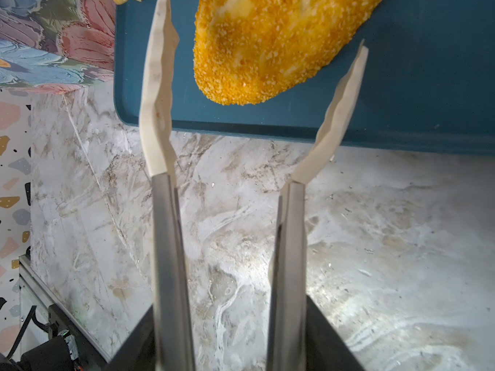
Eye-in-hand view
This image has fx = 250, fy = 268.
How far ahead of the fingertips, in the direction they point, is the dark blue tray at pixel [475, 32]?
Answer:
Approximately 74 mm
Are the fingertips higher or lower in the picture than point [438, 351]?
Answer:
Higher
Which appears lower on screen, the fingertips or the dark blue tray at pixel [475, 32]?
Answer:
The fingertips
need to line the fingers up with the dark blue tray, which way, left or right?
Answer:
Right
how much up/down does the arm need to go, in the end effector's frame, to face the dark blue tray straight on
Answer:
89 mm up
